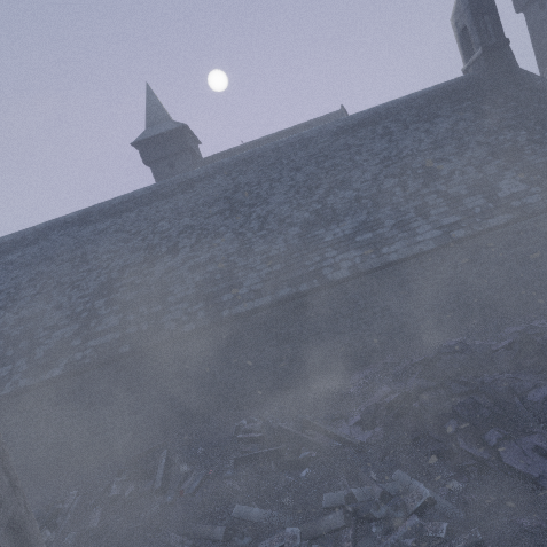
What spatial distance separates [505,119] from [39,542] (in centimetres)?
1684

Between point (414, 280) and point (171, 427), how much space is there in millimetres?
8652

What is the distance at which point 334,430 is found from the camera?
24.7ft

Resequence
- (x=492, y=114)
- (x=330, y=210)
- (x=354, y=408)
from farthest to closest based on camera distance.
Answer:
(x=492, y=114) → (x=330, y=210) → (x=354, y=408)

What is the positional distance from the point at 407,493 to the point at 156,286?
33.0ft

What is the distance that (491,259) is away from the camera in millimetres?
10588

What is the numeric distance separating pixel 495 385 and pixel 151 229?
13216mm

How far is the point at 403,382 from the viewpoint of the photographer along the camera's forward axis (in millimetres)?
8836

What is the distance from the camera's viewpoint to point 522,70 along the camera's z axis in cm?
1493

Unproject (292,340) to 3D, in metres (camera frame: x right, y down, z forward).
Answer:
(0.63, 2.01, 11.14)

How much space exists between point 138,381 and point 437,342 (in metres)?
8.94

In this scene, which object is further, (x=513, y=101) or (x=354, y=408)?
(x=513, y=101)

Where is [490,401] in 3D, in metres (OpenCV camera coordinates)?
(3.78, 2.23, 6.13)

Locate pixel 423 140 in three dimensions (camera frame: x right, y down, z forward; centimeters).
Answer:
(593, -524, 1392)

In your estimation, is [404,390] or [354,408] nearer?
[404,390]

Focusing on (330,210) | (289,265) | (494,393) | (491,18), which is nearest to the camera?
(494,393)

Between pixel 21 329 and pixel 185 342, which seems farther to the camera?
pixel 21 329

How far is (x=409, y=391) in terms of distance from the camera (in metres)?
7.15

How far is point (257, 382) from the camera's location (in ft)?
37.1

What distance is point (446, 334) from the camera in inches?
427

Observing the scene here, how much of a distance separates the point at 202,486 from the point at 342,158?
39.9ft

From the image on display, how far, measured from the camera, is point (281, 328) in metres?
11.1

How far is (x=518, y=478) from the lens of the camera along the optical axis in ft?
15.2
